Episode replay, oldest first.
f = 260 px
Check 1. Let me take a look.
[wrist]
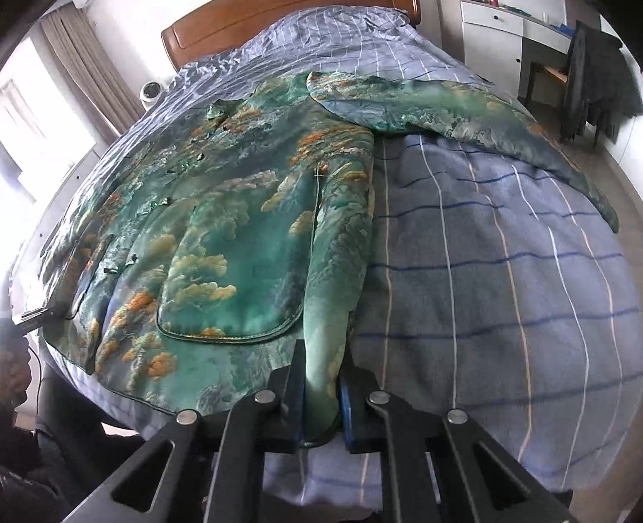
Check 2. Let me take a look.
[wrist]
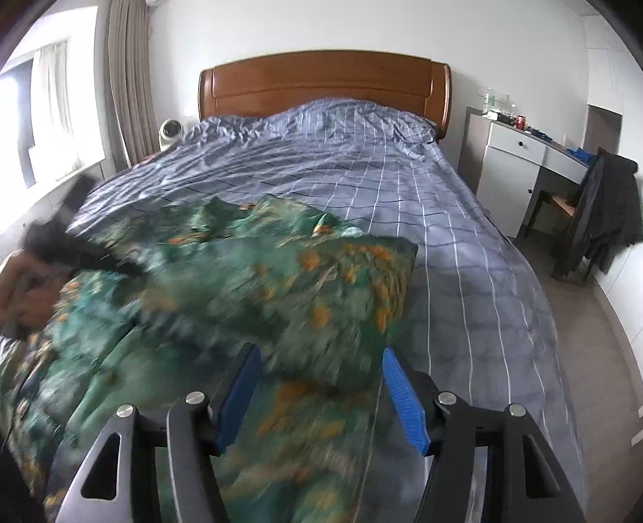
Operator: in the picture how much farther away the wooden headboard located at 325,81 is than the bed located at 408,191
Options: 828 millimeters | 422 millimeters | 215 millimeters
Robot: 828 millimeters
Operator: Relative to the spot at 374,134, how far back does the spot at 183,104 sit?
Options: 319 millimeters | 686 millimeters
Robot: 686 millimeters
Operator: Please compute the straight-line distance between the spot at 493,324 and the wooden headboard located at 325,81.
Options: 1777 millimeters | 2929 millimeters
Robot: 1777 millimeters
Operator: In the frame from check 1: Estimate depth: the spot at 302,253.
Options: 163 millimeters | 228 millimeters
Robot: 163 millimeters
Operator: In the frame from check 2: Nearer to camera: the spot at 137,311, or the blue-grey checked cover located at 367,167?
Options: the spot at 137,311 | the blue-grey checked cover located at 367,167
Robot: the spot at 137,311
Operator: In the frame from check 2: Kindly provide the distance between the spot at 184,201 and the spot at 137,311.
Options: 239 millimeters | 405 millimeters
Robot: 405 millimeters
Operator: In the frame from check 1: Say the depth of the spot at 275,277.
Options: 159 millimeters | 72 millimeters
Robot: 159 millimeters
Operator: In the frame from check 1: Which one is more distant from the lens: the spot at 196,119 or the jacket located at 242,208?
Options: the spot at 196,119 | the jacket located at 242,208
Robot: the spot at 196,119
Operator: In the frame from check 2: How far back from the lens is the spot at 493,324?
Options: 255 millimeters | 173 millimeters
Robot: 255 millimeters
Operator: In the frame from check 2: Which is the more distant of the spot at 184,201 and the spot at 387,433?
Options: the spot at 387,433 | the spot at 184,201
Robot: the spot at 184,201
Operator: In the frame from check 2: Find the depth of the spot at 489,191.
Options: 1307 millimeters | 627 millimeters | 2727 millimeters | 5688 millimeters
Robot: 1307 millimeters
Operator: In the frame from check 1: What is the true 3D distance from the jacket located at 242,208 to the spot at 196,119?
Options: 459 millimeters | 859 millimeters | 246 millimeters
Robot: 459 millimeters
